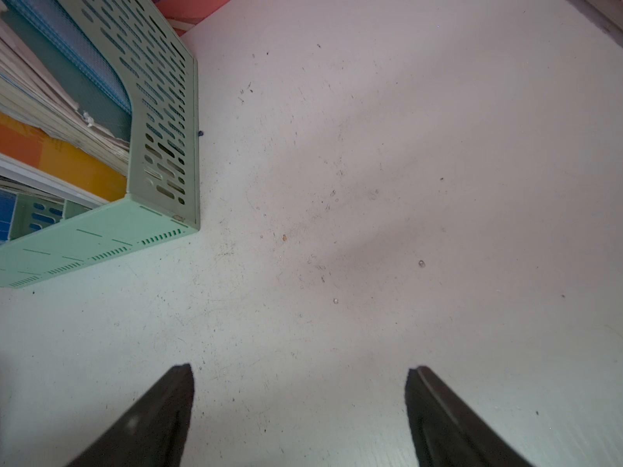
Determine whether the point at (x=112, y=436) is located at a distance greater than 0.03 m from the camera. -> Yes.
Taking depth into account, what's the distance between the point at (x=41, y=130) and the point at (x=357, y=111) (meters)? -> Roughly 0.268 m.
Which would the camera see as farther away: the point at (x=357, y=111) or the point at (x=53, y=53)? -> The point at (x=357, y=111).
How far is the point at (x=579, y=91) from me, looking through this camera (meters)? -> Roughly 0.219 m.
